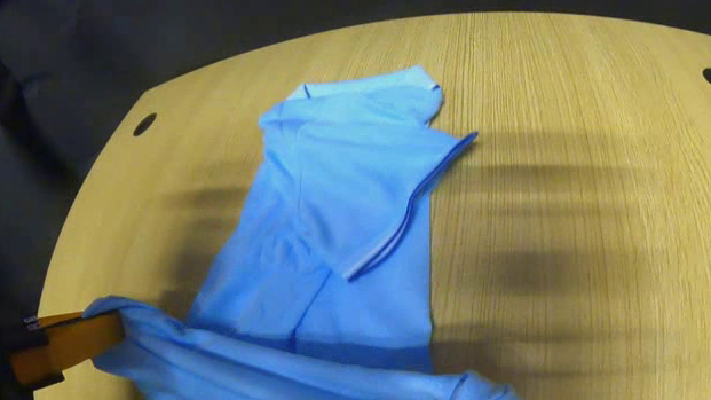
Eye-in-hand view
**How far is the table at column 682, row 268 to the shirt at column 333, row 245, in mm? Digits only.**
253

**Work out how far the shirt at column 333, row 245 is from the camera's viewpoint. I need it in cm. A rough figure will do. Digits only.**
26

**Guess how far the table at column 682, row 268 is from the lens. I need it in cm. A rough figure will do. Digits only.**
17

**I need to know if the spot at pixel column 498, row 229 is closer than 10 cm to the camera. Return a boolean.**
false

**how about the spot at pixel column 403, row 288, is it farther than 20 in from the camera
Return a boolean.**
false

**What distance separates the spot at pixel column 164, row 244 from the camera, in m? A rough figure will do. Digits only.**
0.36

